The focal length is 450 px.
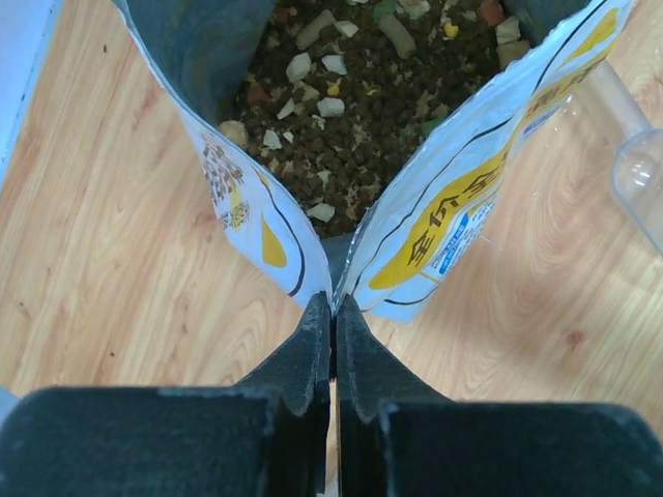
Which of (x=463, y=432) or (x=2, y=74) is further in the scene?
(x=2, y=74)

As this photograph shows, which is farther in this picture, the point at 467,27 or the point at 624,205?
the point at 624,205

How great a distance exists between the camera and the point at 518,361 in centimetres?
38.1

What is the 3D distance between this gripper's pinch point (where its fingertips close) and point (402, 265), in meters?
0.034

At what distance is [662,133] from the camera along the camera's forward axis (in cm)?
32.0

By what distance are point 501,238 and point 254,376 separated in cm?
33.8

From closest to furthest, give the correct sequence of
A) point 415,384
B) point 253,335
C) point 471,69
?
1. point 415,384
2. point 471,69
3. point 253,335

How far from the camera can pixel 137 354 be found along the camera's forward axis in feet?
1.545

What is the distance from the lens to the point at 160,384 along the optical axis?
467mm

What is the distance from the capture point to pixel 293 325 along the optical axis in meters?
0.428

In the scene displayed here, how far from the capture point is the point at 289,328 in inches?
16.88

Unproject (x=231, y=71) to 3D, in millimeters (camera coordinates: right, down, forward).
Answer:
(-61, -109, 277)

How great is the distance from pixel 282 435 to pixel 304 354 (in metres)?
0.060

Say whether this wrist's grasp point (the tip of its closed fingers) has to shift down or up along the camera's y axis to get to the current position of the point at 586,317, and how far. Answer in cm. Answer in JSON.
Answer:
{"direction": "down", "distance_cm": 3.8}

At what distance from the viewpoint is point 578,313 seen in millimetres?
367

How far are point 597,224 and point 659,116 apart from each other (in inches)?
3.72

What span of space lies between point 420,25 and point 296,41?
8.0cm

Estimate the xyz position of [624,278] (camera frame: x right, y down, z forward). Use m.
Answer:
(0.238, 0.024, 0.357)

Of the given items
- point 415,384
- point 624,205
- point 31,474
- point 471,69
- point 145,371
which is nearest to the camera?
point 31,474

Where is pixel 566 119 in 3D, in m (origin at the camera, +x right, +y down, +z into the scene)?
(0.191, -0.105, 0.361)

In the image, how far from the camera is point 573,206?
0.363 metres

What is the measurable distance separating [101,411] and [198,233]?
42.8cm

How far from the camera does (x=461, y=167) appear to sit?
0.149 metres

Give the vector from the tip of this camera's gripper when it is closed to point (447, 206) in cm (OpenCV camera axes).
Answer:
(4.2, -3.5, 1.9)

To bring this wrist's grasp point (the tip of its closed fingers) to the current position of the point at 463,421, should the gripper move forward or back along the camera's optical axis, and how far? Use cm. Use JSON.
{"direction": "back", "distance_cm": 11.6}

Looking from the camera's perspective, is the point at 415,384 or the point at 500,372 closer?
the point at 415,384
